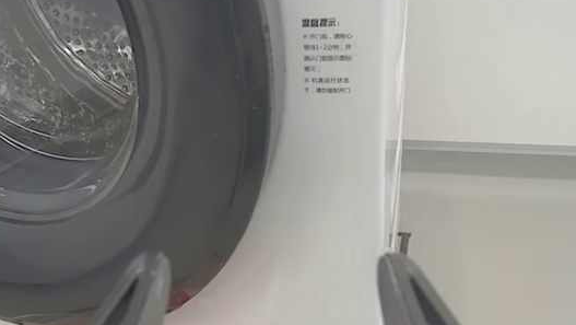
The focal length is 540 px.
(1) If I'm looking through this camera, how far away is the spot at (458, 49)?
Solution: 89.1 centimetres
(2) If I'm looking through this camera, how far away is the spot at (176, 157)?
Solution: 32.8 centimetres
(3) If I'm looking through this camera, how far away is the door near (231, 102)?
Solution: 29.4 centimetres
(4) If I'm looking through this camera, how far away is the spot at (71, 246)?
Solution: 39.3 centimetres
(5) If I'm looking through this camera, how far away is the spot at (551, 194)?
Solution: 94.6 centimetres
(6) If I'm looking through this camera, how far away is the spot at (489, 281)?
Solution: 76.9 centimetres
